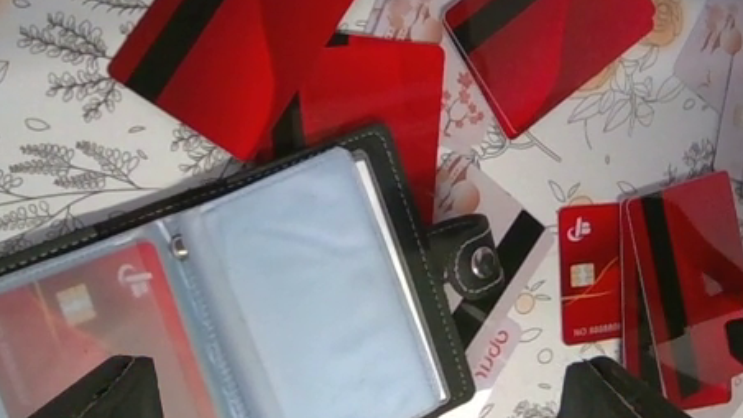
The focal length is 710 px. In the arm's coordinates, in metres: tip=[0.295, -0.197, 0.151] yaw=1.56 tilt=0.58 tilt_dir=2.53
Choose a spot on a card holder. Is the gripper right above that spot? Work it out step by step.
Card holder: pixel (298, 336)
Going straight down, the gripper lands at: (214, 264)
Gap right in the picture ≈ 0.026 m
Gap up in the picture ≈ -0.024 m
Picture right, in the arm's axes = (cos(yaw), sin(yaw)) = (cos(1.56), sin(1.56)) = (0.011, 1.000)
Picture up, in the arm's axes = (-sin(yaw), cos(yaw)) = (-1.000, 0.011)
Move = gap right × picture right + gap up × picture up = 0.026 × (0.011, 1.000) + (-0.024) × (-1.000, 0.011) = (0.024, 0.026) m
New position = tip + move = (0.295, -0.197) + (0.024, 0.026) = (0.319, -0.171) m
Distance to move = √(0.024² + 0.026²) = 0.035 m
Lined up (within 0.02 m)? 0.035 ≥ 0.02, so no
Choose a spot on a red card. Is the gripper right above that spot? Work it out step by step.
Red card: pixel (234, 28)
Going straight down, the gripper lands at: (214, 264)
Gap right in the picture ≈ 0.008 m
Gap up in the picture ≈ 0.076 m
Picture right, in the arm's axes = (cos(yaw), sin(yaw)) = (cos(1.56), sin(1.56)) = (0.011, 1.000)
Picture up, in the arm's axes = (-sin(yaw), cos(yaw)) = (-1.000, 0.011)
Move = gap right × picture right + gap up × picture up = 0.008 × (0.011, 1.000) + 0.076 × (-1.000, 0.011) = (-0.076, 0.009) m
New position = tip + move = (0.295, -0.197) + (-0.076, 0.009) = (0.219, -0.188) m
Distance to move = √((-0.076)² + 0.009²) = 0.077 m
Lined up (within 0.02 m)? 0.077 ≥ 0.02, so no
